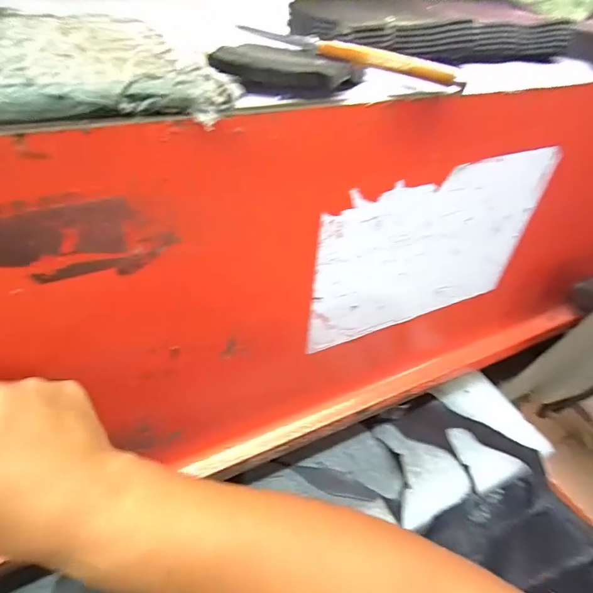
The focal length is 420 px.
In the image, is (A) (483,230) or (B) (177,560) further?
(A) (483,230)

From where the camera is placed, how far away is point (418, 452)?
50.8cm

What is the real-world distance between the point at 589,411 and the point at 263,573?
1938 millimetres

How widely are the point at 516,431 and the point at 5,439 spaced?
554 mm

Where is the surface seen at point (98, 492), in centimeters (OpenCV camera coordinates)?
(-9.9, 9.8, 20.8)

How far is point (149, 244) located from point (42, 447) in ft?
0.39

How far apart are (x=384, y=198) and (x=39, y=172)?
0.22m

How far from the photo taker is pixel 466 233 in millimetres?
392

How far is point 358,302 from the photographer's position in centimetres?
37.9

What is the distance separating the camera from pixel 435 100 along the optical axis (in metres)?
0.28

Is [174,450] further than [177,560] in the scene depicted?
Yes

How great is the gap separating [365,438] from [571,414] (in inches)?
64.54

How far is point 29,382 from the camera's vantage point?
0.22 m

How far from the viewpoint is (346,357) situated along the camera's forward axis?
58.2 centimetres

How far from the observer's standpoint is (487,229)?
1.321 feet

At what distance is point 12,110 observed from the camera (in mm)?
182

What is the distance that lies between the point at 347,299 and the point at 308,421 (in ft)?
0.52

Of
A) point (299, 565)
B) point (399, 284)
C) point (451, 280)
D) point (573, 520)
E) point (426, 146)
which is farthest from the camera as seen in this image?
point (573, 520)

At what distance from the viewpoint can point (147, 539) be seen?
20.5cm

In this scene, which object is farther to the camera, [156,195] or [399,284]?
[399,284]

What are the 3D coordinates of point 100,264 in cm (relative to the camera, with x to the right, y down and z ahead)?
(-11.5, -1.9, 24.3)

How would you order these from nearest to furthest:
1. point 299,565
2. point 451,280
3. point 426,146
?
point 299,565 → point 426,146 → point 451,280

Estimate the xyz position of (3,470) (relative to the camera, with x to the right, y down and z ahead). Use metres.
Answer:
(-0.134, 0.080, 0.190)
